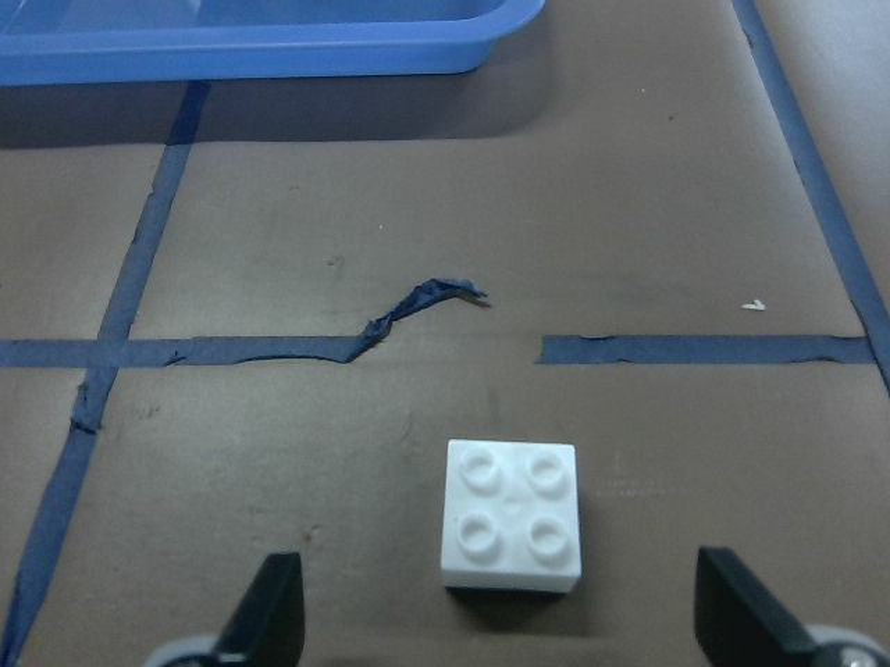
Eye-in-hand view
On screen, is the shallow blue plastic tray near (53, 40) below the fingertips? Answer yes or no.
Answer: No.
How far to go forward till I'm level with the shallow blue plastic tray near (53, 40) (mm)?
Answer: ~93mm.
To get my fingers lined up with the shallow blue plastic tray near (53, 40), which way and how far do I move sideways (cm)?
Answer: 15.9cm to the left.
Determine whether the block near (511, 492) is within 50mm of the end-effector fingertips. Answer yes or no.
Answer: Yes.
